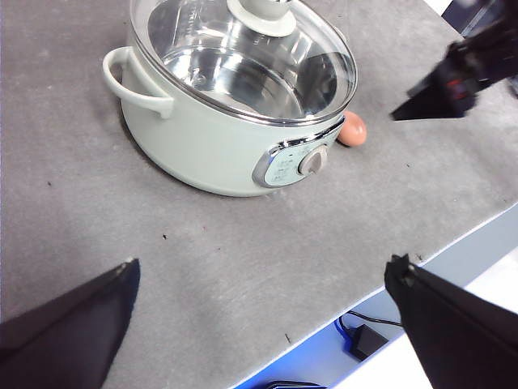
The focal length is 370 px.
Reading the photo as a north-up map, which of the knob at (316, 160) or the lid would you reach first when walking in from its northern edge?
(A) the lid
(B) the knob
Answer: A
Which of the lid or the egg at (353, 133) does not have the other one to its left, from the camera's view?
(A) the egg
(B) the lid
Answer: B
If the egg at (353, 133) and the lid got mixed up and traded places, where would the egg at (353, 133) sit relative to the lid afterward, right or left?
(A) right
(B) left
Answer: B
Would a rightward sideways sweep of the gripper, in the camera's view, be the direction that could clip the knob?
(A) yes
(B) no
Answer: A
